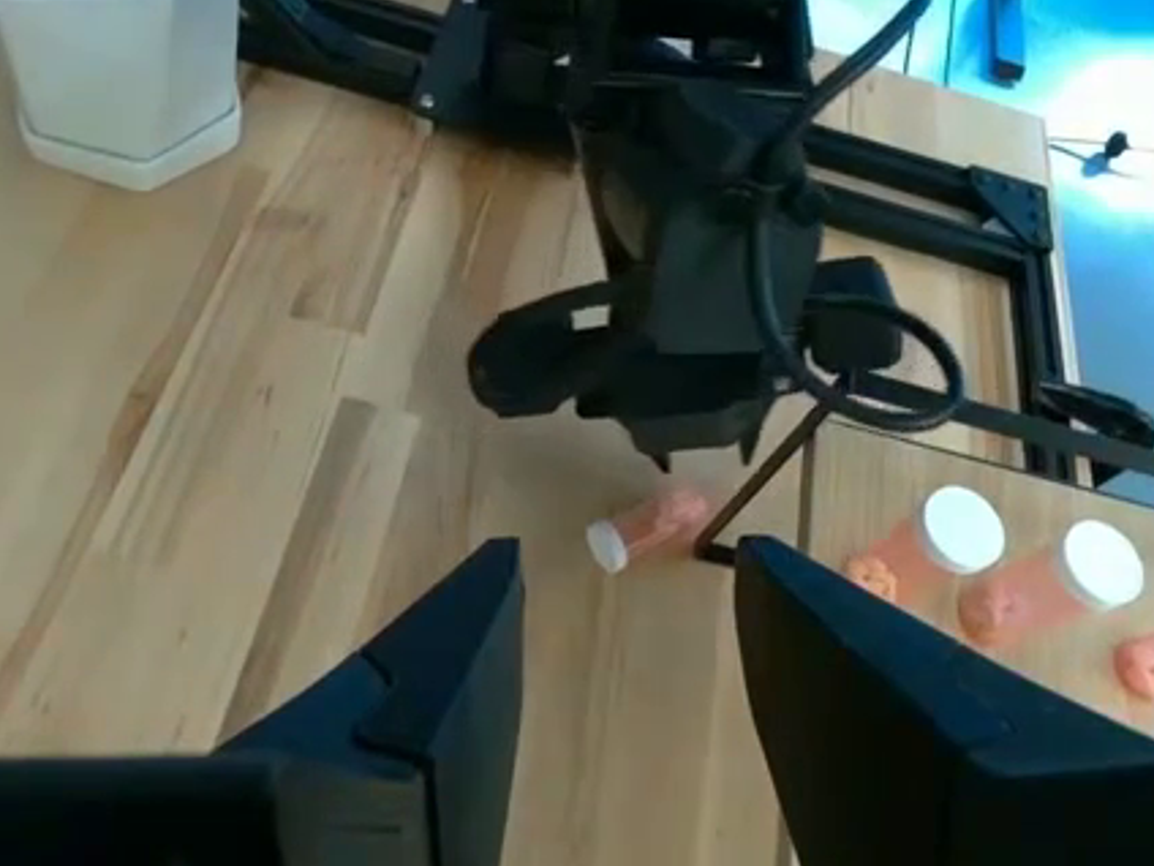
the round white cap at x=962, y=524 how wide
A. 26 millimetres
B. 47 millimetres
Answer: A
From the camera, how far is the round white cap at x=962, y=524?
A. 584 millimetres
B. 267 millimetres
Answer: B
